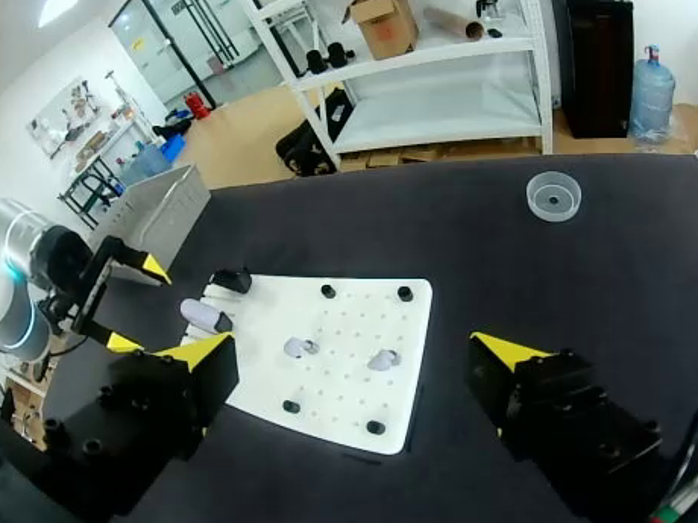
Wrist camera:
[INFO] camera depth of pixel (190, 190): 53.6 centimetres
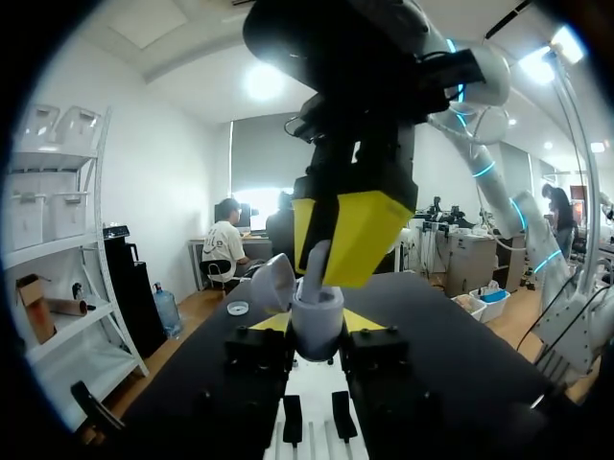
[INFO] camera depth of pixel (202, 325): 40.9 centimetres
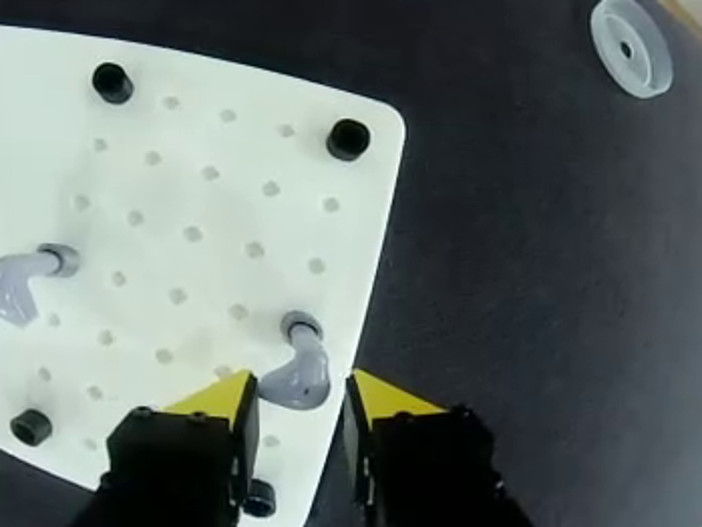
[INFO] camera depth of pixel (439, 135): 15.2 centimetres
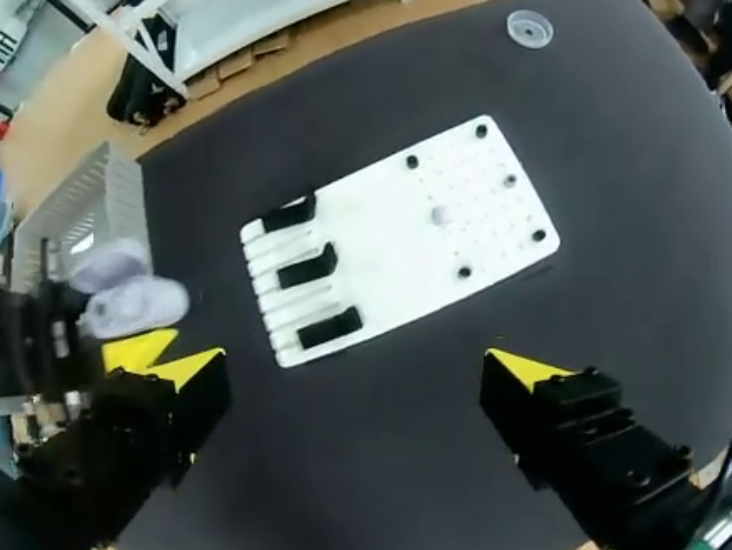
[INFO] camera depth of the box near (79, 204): 43.5 centimetres
